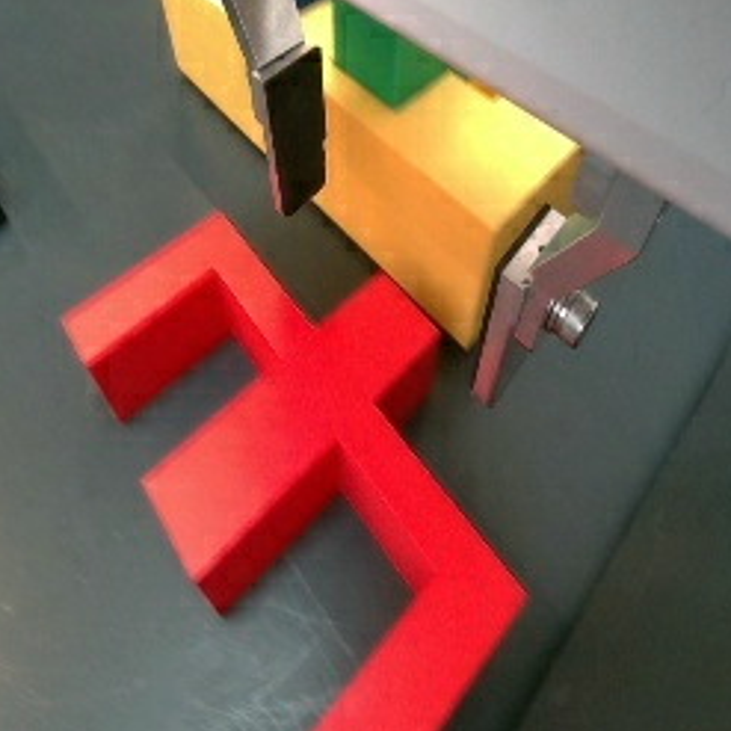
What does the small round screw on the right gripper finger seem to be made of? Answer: Shiny metal
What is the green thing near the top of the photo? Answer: A green block
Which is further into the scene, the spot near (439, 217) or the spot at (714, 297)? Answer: spot at (714, 297)
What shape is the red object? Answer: Like a trident or letter E
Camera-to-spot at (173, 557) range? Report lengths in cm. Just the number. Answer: 15.7
